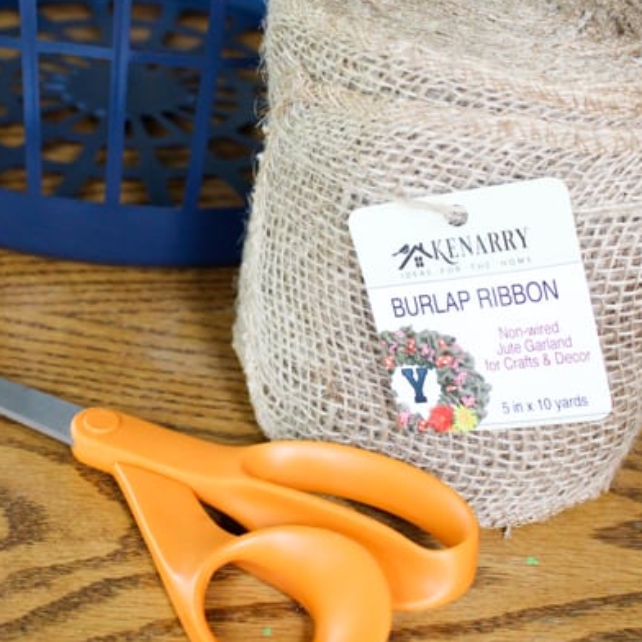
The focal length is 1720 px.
- What's the biggest dimension of the orange scissor handle seen at <292, 500>?
- 11.6 centimetres.
- What's the grasp width for the white paper tag seen at <483, 307>?
- 6.1 centimetres.
- I want to know how far the printed text burlap ribbon seen at <451, 123> is from the camera.
- 43.6 centimetres.
- Tell me how far into the scene the white paper tag seen at <483, 307> sits, measured from the camera.
- 45.6 centimetres.
